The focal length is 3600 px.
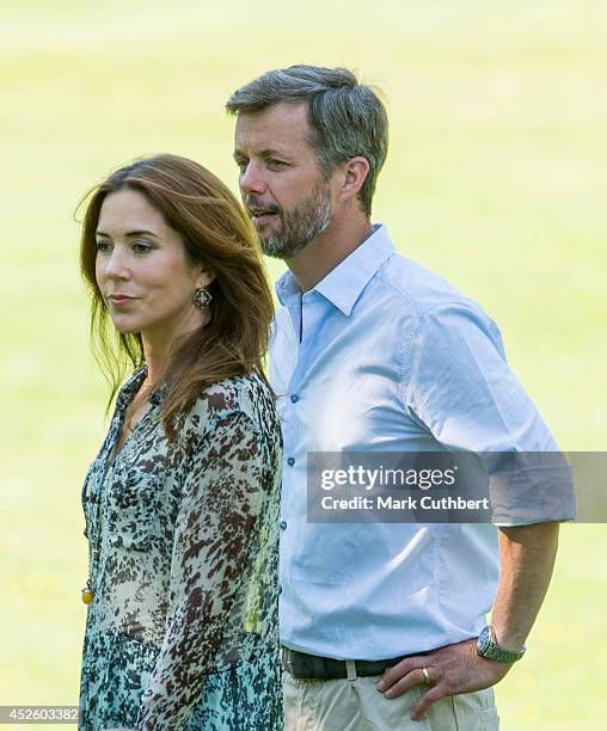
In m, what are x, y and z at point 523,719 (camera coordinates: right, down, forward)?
(1.01, 1.63, 16.52)

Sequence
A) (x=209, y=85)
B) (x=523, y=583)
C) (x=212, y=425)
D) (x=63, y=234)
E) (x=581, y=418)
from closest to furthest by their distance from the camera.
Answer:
1. (x=212, y=425)
2. (x=523, y=583)
3. (x=581, y=418)
4. (x=63, y=234)
5. (x=209, y=85)

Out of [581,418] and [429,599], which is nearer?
[429,599]

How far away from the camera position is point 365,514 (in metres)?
7.66

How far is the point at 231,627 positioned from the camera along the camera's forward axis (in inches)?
243

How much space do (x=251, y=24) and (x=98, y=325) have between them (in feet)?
132

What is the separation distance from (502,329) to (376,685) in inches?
899

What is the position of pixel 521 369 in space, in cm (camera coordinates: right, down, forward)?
(176, 3, 2898)

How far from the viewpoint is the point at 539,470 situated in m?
7.53

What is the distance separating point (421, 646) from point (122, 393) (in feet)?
4.06

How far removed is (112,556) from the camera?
245 inches

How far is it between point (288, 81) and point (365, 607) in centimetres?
140

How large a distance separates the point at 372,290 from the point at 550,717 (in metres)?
8.84

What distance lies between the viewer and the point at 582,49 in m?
44.9

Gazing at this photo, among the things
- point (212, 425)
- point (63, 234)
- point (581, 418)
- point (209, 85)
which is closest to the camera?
point (212, 425)

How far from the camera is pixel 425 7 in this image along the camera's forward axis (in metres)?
48.9

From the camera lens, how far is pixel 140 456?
6.17m

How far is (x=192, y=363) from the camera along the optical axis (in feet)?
20.6

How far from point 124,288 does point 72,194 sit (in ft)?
105

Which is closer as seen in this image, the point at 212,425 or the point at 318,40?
the point at 212,425

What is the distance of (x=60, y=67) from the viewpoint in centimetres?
4591

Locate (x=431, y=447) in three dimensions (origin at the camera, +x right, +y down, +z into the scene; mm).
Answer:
(274, 175, 7676)
